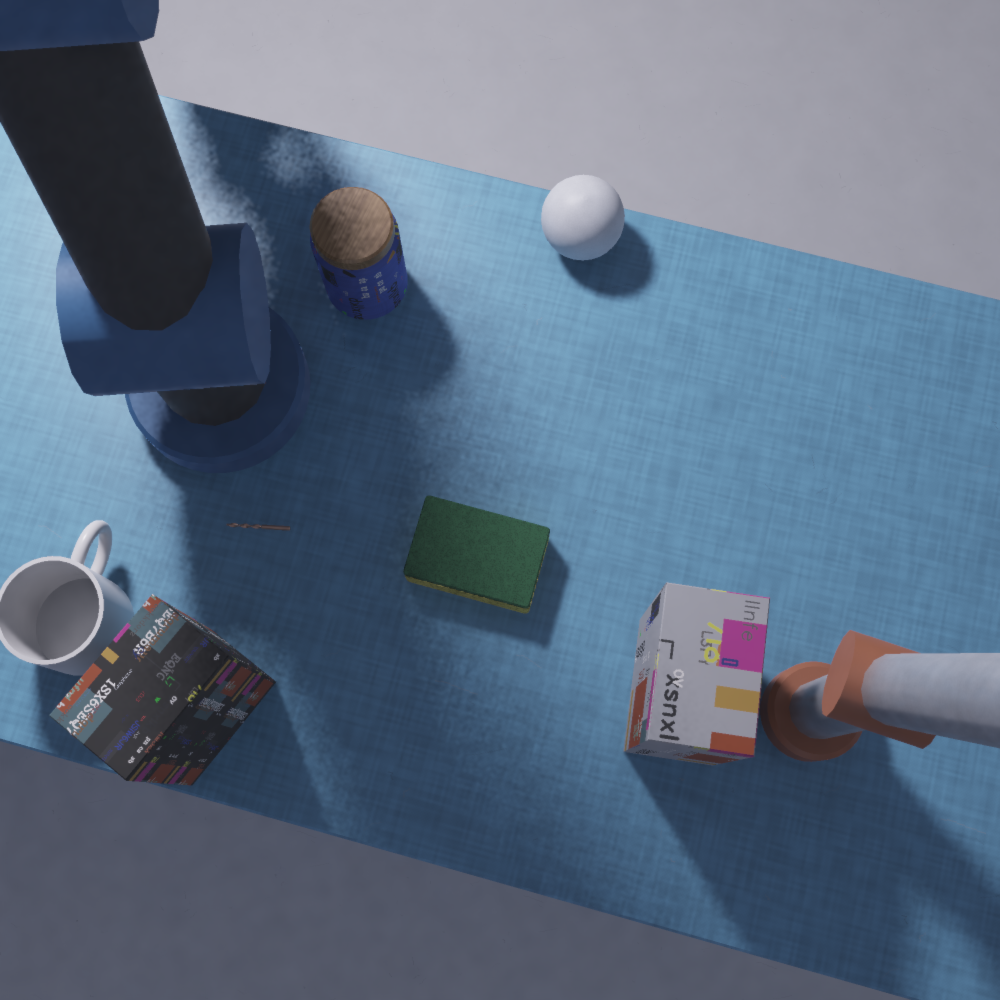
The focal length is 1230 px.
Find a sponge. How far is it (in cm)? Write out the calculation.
Pixel: (476, 554)
Edges: (414, 537), (539, 571)
Size in pixels = sqrt((539 - 414)**2 + (571 - 537)**2) = 130 px
Real size ~ 9.8 cm
Depth = focal length * real size / size in pixels = 1230 * 9.8 / 130 = 92.7 cm
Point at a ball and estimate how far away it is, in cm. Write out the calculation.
Pixel: (582, 217)
Edges: (553, 247), (612, 187)
Size in pixels = sqrt((612 - 553)**2 + (247 - 187)**2) = 84 px
Real size ~ 6.5 cm
Depth = focal length * real size / size in pixels = 1230 * 6.5 / 84 = 95.2 cm
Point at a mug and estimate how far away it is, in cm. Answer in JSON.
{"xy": [64, 607], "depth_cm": 94.1}
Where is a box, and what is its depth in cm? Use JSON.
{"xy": [698, 676], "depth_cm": 77.0}
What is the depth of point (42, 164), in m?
0.651
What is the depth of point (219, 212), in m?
1.025
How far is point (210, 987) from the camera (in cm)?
150.1
